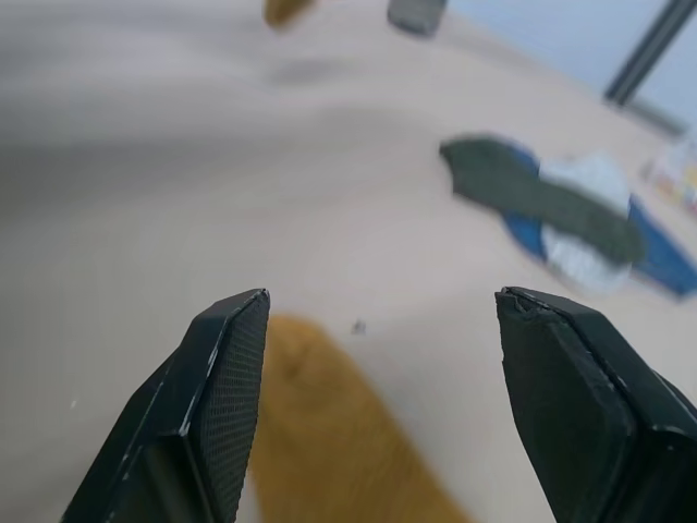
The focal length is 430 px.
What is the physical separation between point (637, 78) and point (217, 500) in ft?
3.048

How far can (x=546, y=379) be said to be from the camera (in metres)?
0.075

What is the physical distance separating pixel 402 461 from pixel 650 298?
0.852 feet

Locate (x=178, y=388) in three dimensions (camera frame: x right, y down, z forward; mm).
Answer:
(-24, 19, 63)

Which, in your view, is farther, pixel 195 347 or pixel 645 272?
pixel 645 272

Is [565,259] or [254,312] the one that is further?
[565,259]

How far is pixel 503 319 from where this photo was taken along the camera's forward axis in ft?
0.324

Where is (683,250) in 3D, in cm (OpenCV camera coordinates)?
(31.0, -1.2, 38.7)

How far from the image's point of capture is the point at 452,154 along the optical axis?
380mm

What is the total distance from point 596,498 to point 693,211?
20.02 inches

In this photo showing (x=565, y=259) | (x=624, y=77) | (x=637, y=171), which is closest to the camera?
(x=565, y=259)

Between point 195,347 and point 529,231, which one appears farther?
point 529,231

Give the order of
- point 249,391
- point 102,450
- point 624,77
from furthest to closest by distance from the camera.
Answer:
point 624,77
point 249,391
point 102,450

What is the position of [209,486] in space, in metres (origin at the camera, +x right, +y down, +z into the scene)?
(-0.020, 0.033, 0.063)

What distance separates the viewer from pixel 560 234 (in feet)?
1.082

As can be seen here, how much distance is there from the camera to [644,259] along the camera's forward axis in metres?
0.334

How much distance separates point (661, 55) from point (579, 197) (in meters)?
0.565

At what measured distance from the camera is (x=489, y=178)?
36.7 cm

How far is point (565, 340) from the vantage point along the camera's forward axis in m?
0.071

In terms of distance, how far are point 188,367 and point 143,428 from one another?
1.1 centimetres

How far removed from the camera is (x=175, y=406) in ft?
0.199

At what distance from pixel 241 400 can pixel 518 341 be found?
0.185 ft

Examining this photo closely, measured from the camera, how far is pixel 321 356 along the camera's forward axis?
21.5 cm
